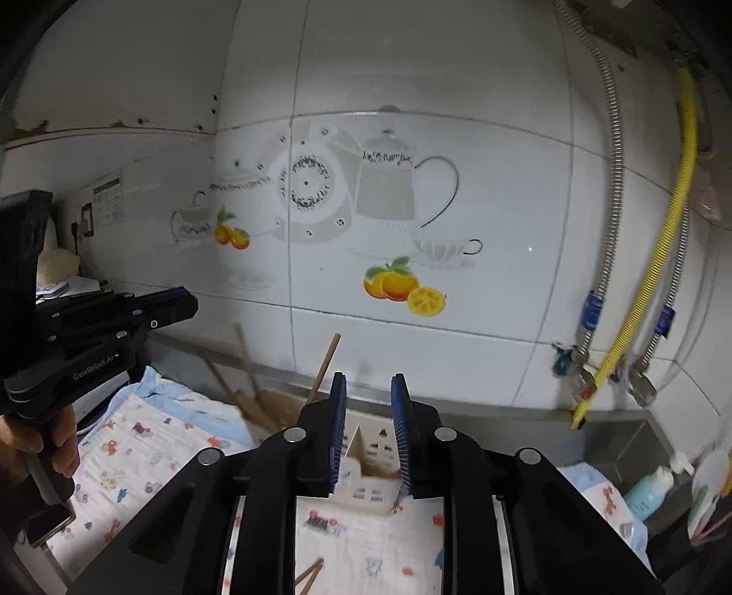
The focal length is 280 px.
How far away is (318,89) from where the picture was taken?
0.253 metres

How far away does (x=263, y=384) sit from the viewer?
407 millimetres

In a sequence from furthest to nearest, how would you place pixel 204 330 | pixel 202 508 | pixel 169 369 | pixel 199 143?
pixel 169 369, pixel 204 330, pixel 199 143, pixel 202 508

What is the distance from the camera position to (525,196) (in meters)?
0.254

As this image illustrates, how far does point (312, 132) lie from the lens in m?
0.277

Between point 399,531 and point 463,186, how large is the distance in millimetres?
427

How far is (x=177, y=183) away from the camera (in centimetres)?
33.7

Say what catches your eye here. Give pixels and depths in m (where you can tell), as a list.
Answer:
- pale blue bottle (649, 492)
- yellow hose (650, 274)
- cloth (151, 452): 0.332 m
- holder (370, 452): 0.326 m

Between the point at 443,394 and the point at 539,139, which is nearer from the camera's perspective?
the point at 539,139

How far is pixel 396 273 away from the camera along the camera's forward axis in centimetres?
32.5

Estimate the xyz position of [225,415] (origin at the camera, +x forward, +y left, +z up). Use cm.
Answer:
(42.7, 24.6, -18.3)

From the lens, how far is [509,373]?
1.121 feet

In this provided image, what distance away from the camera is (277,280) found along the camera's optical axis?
364 millimetres

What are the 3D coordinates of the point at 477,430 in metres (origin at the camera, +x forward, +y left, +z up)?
(0.361, -0.163, -0.173)

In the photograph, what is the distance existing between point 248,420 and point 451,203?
33.0 centimetres

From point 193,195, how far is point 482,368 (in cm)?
48.5

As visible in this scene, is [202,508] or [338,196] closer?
[202,508]
